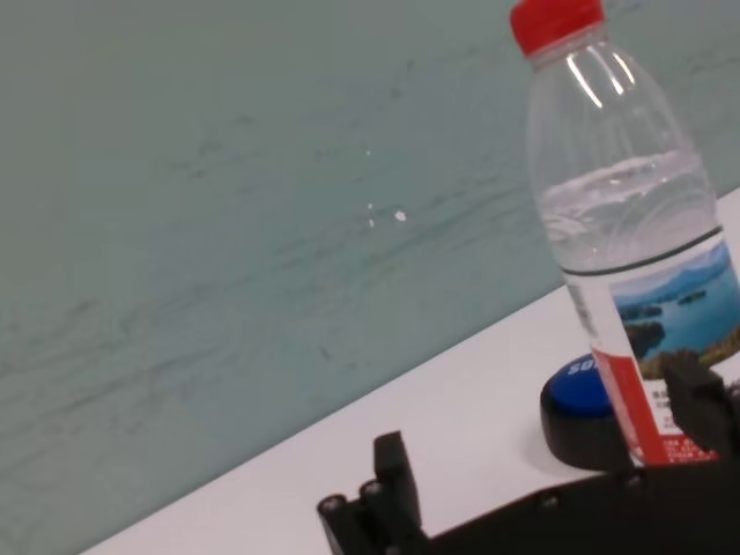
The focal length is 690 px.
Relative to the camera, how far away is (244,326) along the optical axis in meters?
0.539

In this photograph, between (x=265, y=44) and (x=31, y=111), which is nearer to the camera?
(x=31, y=111)

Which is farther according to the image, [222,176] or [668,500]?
[222,176]

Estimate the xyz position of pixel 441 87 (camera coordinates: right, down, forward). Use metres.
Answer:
(0.052, -0.169, 0.580)

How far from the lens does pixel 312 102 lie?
1.777 ft

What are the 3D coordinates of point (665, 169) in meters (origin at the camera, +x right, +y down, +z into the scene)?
(0.101, -0.042, 0.246)

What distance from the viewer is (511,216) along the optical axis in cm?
61.8

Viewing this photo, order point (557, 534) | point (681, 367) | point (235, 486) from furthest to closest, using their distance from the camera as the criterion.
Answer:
1. point (235, 486)
2. point (681, 367)
3. point (557, 534)

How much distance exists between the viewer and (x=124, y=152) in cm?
49.5

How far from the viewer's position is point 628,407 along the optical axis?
281mm

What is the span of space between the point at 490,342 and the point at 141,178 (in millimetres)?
301

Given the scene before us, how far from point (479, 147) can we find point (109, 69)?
297mm

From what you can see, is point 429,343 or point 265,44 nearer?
point 265,44

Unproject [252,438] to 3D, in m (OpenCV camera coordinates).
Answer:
(-0.099, 0.117, 0.550)

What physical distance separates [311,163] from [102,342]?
0.205 metres

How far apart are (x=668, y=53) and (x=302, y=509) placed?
53.2cm

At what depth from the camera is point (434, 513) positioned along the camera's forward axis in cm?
38.3

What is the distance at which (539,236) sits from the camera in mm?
631

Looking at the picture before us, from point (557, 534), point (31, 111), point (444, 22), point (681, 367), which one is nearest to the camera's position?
point (557, 534)

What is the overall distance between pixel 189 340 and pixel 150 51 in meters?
0.209

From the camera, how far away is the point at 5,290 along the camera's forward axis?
0.476m

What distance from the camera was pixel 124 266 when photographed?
1.649 feet

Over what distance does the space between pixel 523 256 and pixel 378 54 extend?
0.216m
